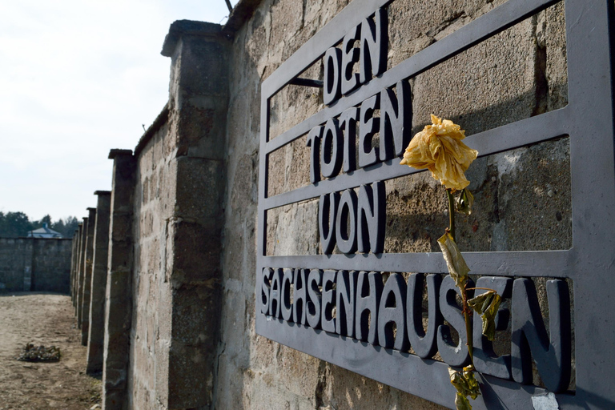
Operator: What would a ruler say the metal lettering at (538, 335) is, lengthwise (m)? Answer in JSON.
Robot: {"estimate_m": 0.104}
Operator: the metal lettering at (538, 335) how wide
(in m) Answer in JSON.
Robot: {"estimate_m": 0.056}
Operator: Would the dried yellow rose make it through a 0.2 m-wide passage? Answer in JSON.
Robot: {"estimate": true}
